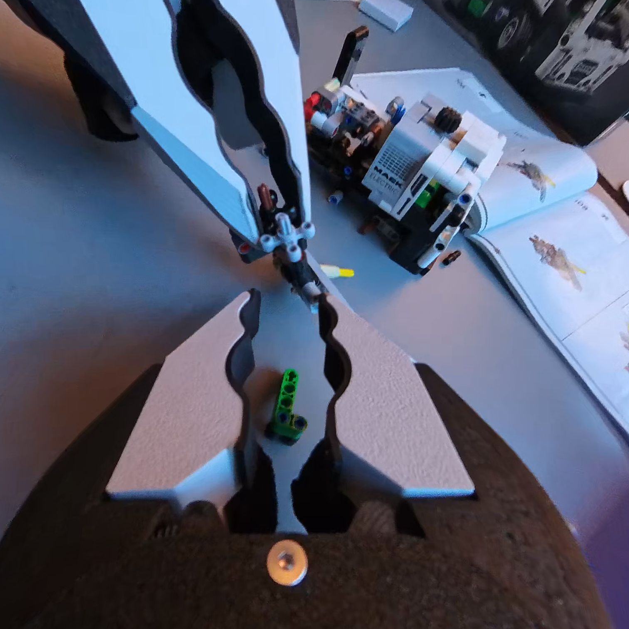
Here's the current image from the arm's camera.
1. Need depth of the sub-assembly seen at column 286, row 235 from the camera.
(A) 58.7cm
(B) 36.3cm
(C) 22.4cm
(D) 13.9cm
(D)
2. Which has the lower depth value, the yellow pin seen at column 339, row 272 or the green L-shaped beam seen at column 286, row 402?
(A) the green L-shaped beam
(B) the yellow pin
(A)
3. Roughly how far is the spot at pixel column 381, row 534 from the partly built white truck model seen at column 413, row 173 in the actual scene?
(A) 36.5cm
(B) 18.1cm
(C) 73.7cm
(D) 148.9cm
(B)
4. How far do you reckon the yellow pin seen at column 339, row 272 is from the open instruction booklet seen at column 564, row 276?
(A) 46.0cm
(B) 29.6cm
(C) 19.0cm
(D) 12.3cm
(C)
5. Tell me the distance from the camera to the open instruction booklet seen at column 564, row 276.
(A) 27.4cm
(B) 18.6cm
(A)
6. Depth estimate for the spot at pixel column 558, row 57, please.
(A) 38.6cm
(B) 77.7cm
(A)
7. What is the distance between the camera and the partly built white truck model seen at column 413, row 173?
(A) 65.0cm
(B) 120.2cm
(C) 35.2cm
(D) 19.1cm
(D)
